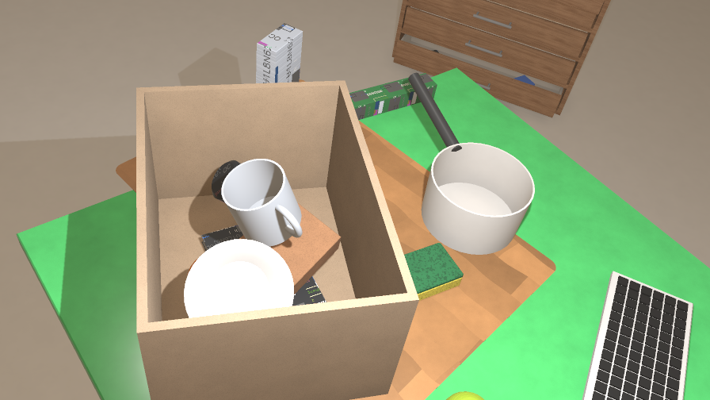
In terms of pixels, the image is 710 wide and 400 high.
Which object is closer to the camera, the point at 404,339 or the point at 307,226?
the point at 404,339

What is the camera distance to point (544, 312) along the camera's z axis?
102.6 cm

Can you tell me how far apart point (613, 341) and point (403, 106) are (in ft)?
1.957

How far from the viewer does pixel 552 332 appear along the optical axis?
1002mm

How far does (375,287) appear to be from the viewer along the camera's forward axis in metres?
0.880

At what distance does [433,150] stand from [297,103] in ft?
1.145

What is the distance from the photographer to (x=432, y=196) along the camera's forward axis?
3.513 ft

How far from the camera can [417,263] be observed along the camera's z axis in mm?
1024

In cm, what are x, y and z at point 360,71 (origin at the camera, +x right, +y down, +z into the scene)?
(2.4, -52.2, 270.2)

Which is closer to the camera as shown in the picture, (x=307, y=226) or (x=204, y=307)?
(x=204, y=307)

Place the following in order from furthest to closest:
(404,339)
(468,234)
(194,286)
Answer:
(468,234) → (194,286) → (404,339)

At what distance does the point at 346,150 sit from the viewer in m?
0.979

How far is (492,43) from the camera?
8.406 ft

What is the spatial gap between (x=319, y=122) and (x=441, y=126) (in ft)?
0.756

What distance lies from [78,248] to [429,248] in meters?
0.533

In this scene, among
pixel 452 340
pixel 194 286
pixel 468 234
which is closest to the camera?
pixel 194 286

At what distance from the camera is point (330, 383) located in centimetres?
84.1

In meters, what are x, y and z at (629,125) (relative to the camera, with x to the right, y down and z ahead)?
(1.102, -0.300, 2.674)

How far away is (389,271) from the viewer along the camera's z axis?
809 mm

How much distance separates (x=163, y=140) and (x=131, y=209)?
144 mm

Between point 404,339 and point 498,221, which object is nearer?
point 404,339

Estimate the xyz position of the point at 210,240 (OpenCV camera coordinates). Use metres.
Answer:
(-0.220, 0.062, 1.016)

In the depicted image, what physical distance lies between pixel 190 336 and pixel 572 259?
0.675m
